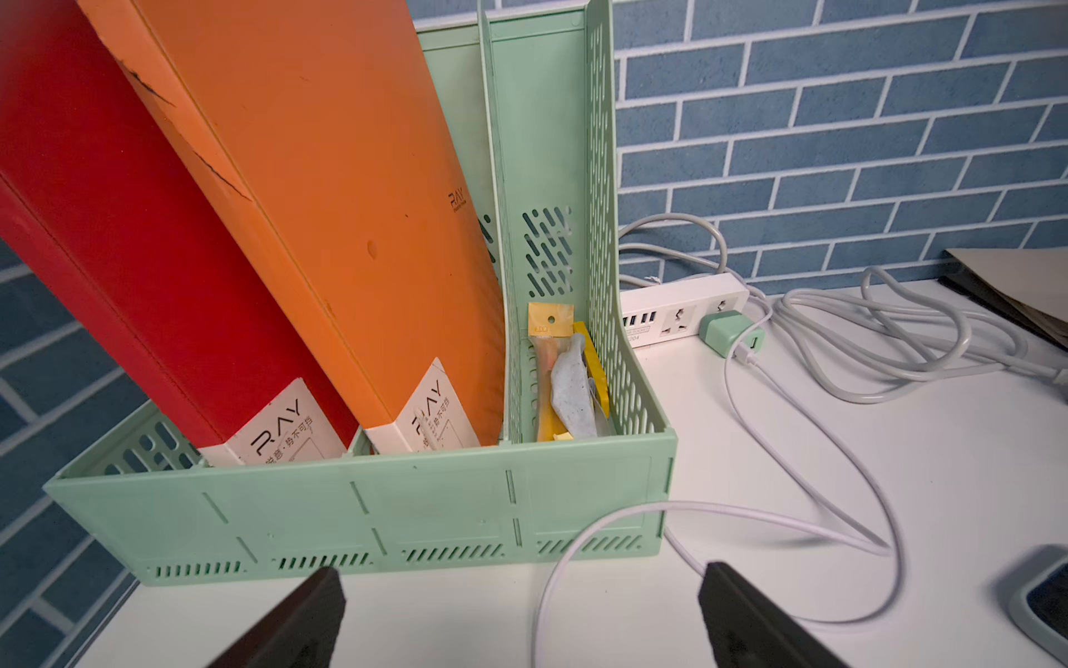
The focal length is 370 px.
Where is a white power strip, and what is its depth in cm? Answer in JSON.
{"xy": [665, 309], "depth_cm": 37.9}
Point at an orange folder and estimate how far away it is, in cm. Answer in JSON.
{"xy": [287, 93], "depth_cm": 16.2}
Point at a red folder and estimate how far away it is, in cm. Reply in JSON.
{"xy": [109, 221], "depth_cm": 15.8}
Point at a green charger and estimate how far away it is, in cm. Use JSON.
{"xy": [721, 328], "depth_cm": 37.5}
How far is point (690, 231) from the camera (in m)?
0.473
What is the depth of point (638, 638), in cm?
19.0
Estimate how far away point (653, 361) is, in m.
0.383
